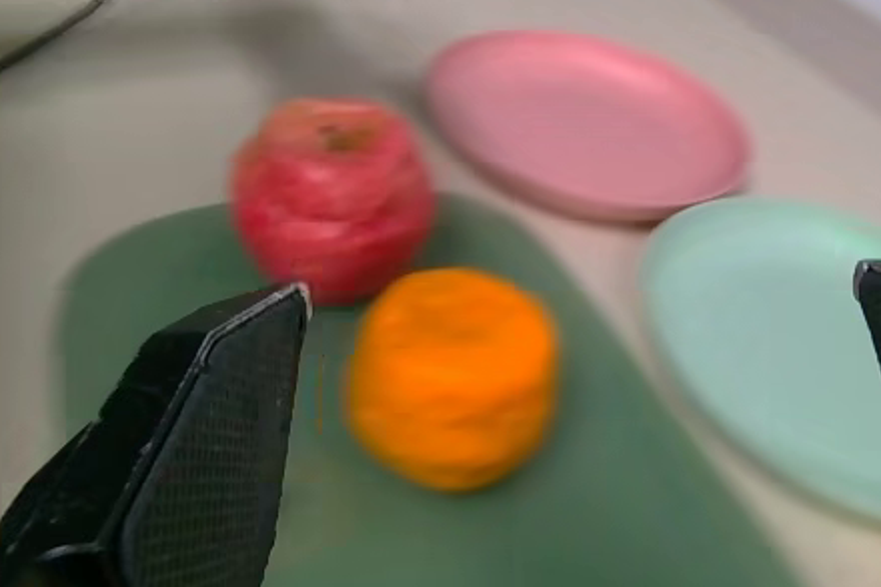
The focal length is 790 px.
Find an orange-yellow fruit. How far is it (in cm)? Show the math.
Position in the image: (455, 363)
Opposite edges: (427, 486), (480, 272)
Size in pixels = √((480 - 427)² + (486 - 272)²) = 220 px
Physical size ≈ 7.3 cm
Depth = focal length · physical size / size in pixels = 790 · 7.3 / 220 = 26.2 cm
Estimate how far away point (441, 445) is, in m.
0.25
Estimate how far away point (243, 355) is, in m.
0.08
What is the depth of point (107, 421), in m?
0.07
